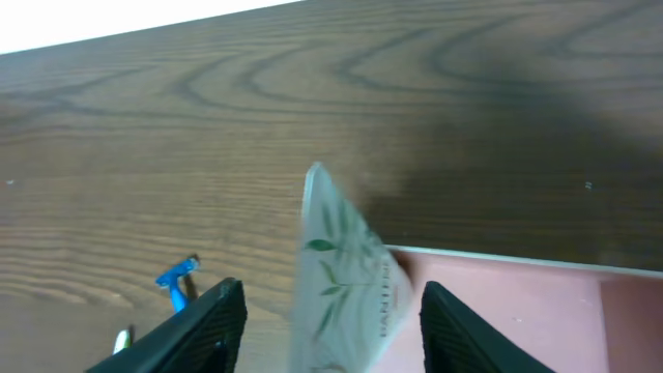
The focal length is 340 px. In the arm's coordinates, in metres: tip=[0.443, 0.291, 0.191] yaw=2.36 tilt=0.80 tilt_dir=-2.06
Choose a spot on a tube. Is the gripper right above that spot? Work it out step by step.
Tube: at (347, 275)
Where the gripper would land: (332, 308)
Gap right in the picture ≈ 0.001 m
Gap up in the picture ≈ 0.010 m
Picture right, in the arm's axes = (cos(yaw), sin(yaw)) = (cos(2.36), sin(2.36)) = (-0.710, 0.704)
Picture up, in the arm's axes = (-sin(yaw), cos(yaw)) = (-0.704, -0.710)
Move = gap right * picture right + gap up * picture up = 0.001 * (-0.710, 0.704) + 0.010 * (-0.704, -0.710) = (-0.008, -0.006) m
New position = tip + move = (0.443, 0.291) + (-0.008, -0.006) = (0.435, 0.285) m
Distance to move = sqrt((-0.008)^2 + (-0.006)^2) = 0.010 m
Lined up (within 0.02 m)? 0.010 < 0.02, so yes
